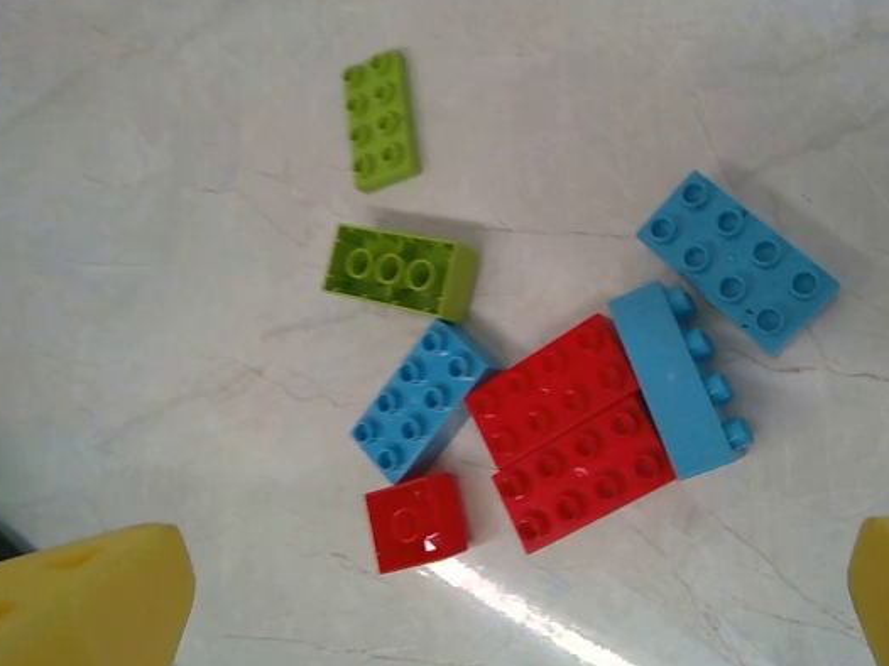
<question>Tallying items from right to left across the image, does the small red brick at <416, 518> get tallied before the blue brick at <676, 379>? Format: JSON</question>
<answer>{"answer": "no"}</answer>
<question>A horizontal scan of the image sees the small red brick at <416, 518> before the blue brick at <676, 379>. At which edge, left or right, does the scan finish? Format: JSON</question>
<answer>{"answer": "right"}</answer>
